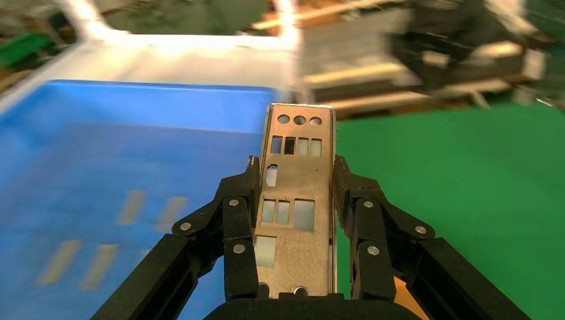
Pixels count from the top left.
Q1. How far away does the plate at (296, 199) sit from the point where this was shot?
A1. roughly 16.1 cm

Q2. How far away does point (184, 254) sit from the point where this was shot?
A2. roughly 10.0 cm

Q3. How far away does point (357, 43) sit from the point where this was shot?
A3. roughly 138.2 cm

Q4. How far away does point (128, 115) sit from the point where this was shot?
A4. roughly 46.1 cm

